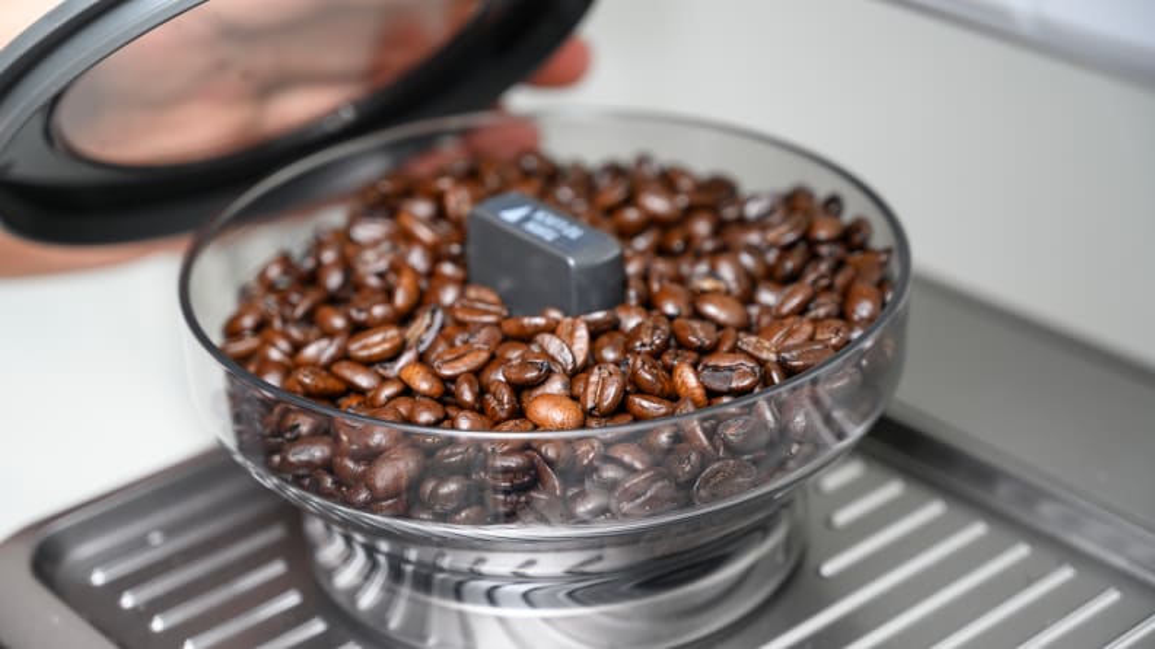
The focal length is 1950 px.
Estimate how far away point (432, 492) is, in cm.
33.9
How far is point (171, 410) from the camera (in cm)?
49.5
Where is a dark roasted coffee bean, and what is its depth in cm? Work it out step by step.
Position in the image: (645, 495)
Opposite edges: (611, 503), (675, 486)
Apparent span = sqrt((675 - 611)^2 + (503 - 486)^2) = 66 px
Physical span: about 1.1 cm
Depth = focal length * physical span / apparent span = 1950 * 1.1 / 66 = 32.5 cm
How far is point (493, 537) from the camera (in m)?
0.345
